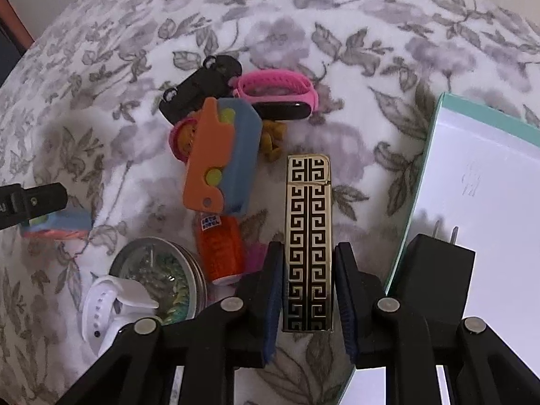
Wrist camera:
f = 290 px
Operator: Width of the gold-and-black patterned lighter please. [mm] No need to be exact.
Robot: 19 millimetres
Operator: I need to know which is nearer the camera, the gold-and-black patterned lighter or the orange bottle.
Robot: Should be the gold-and-black patterned lighter.
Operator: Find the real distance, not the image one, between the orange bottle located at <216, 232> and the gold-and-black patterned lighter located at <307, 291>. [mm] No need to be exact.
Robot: They're about 83 millimetres apart.
